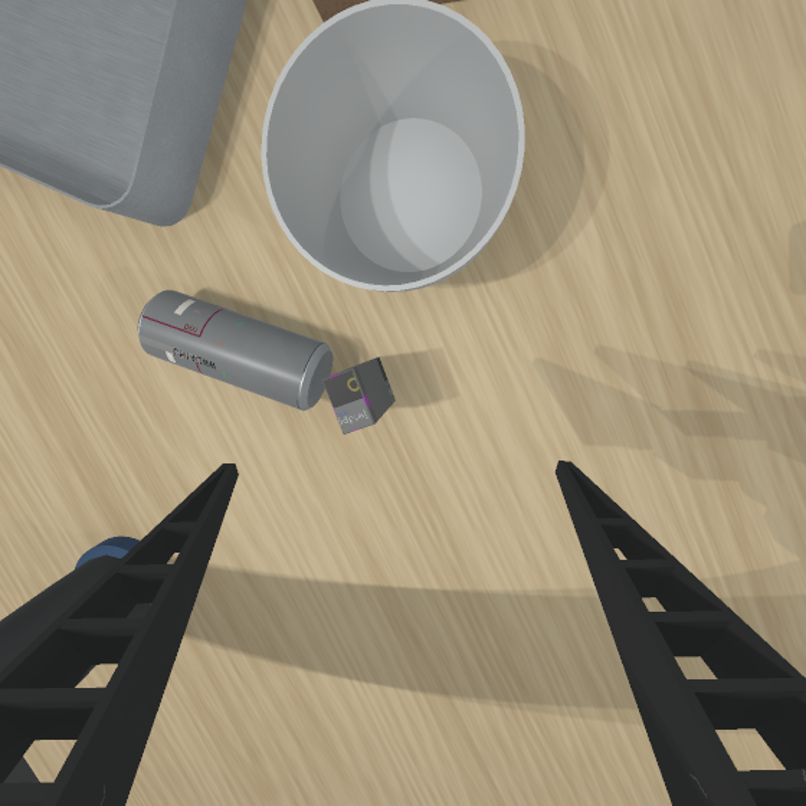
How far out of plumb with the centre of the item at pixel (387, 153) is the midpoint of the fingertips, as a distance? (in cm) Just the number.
13

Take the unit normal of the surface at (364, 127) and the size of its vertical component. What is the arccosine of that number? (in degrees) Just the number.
69

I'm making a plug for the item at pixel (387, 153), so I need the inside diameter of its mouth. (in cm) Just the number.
13

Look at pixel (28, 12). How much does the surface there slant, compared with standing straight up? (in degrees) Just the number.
90

